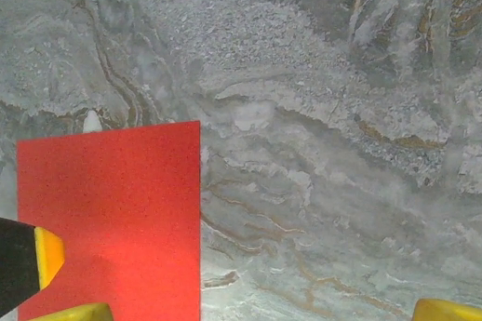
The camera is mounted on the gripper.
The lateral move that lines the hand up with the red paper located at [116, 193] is 0.10 metres left.
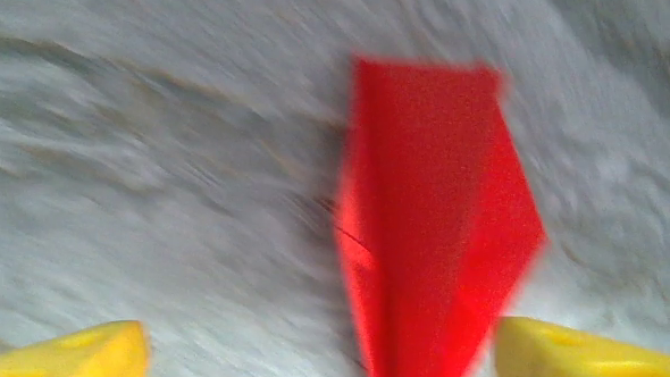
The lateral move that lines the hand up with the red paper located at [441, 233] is 0.05 metres right.
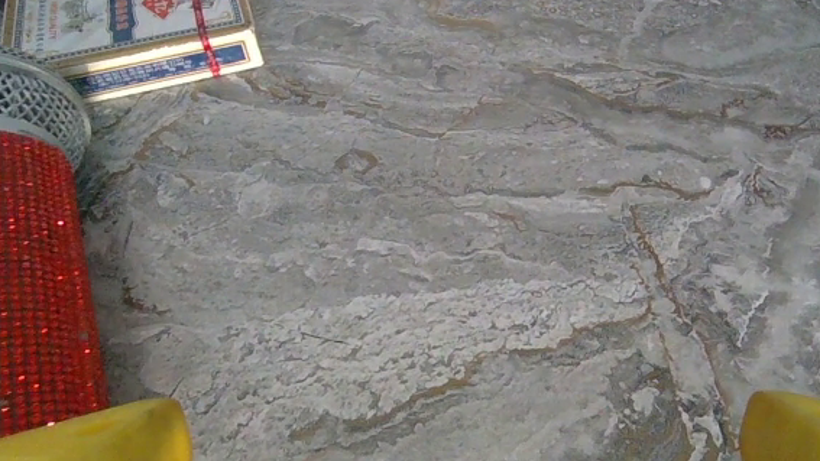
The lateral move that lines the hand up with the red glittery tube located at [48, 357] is 0.09 metres left.
